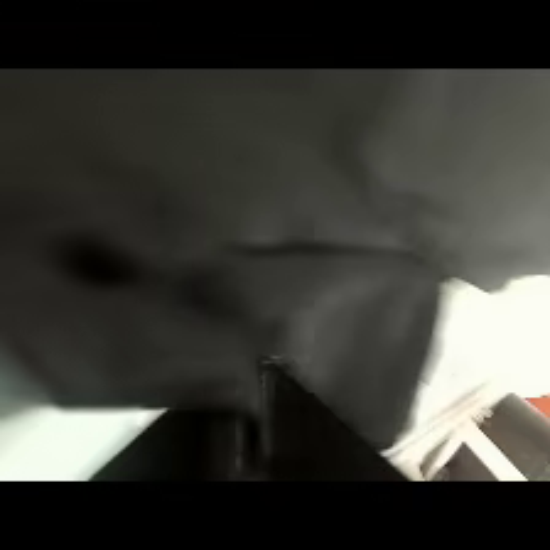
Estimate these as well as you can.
The estimated depth of the spot at 502,396 from the camera is 0.658 metres.
